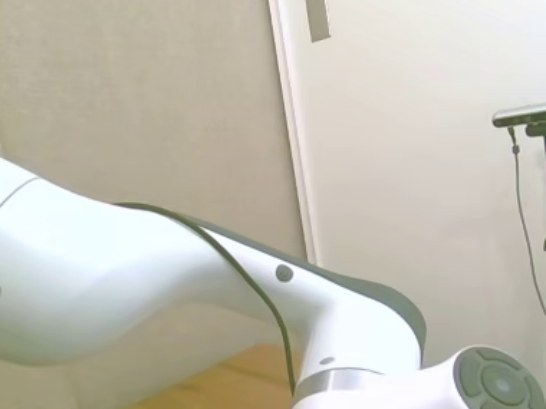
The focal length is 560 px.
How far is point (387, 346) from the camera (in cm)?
41.4
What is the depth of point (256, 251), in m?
0.425
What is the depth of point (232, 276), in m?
0.418
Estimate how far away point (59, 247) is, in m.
0.311
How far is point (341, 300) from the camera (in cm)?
44.3
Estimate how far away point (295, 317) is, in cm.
45.6
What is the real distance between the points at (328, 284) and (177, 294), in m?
0.116
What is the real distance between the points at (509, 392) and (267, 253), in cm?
20.2
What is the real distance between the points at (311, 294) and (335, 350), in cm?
5.4
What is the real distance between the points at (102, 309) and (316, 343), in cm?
16.2
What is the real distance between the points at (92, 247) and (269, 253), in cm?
13.9
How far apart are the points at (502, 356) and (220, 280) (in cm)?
20.9
